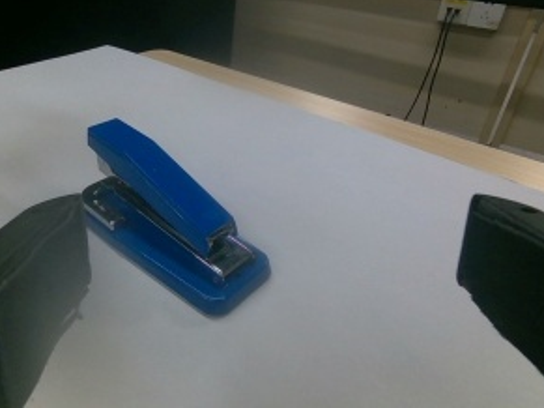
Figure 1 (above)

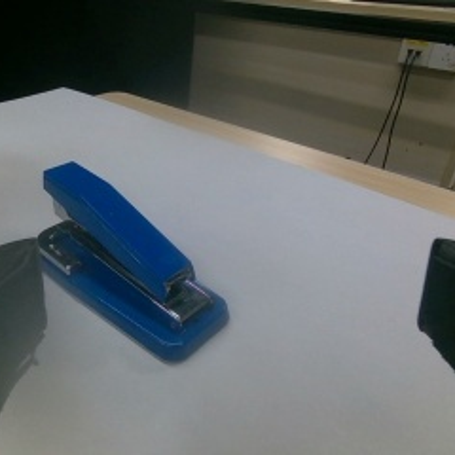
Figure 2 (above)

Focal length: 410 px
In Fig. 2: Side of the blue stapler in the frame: left.
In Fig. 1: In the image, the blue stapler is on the left.
